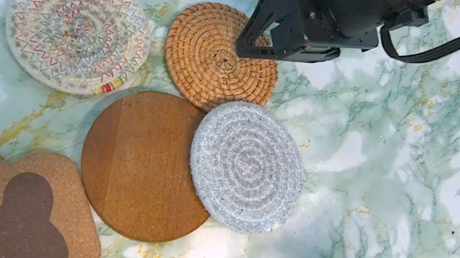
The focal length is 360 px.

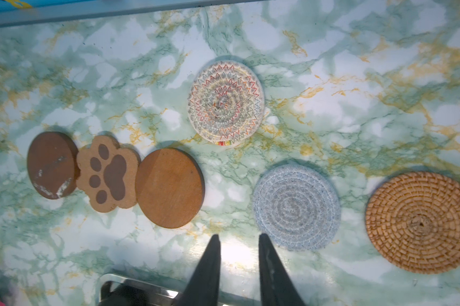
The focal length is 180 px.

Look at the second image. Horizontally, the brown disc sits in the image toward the right.
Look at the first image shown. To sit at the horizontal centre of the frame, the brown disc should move right.
